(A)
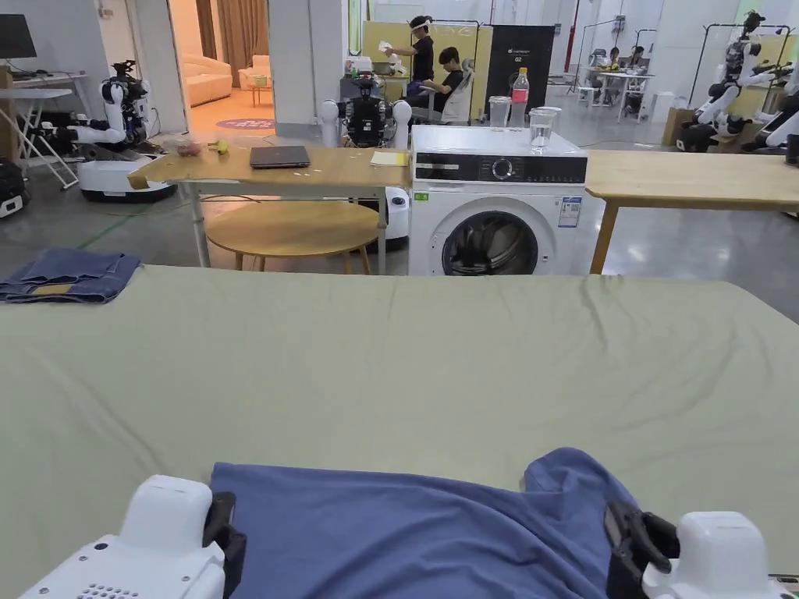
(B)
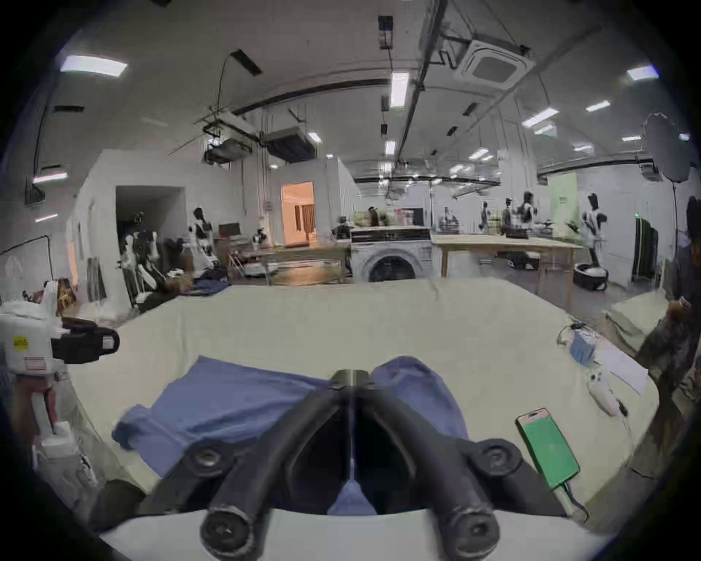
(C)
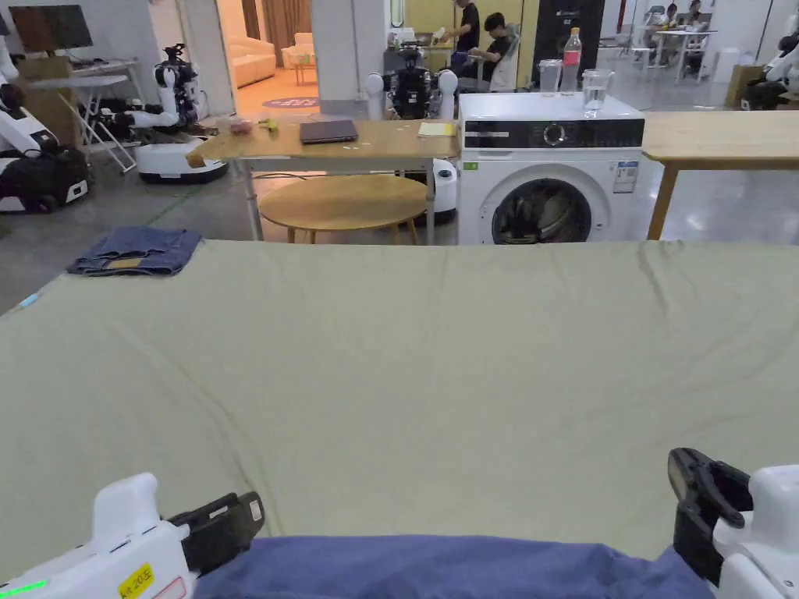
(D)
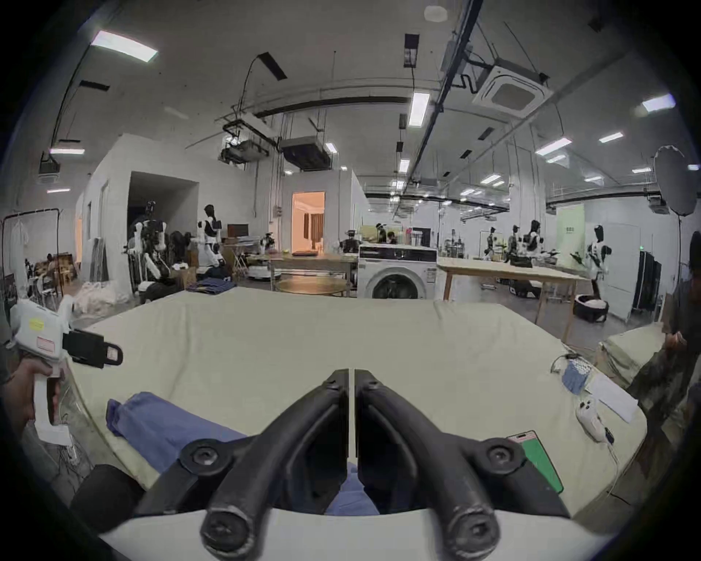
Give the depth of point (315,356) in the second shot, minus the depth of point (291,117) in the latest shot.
-4.63 m

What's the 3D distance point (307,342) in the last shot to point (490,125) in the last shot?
8.24 m

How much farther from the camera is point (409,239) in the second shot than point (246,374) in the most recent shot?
0.97 m

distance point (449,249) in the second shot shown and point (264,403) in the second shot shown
1.44 m

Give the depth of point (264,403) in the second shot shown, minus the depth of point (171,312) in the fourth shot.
-0.38 m

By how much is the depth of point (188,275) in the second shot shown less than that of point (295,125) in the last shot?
2.89 m

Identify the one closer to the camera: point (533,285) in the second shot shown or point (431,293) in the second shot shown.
point (431,293) in the second shot shown

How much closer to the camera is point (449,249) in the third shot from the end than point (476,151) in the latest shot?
4.79 m

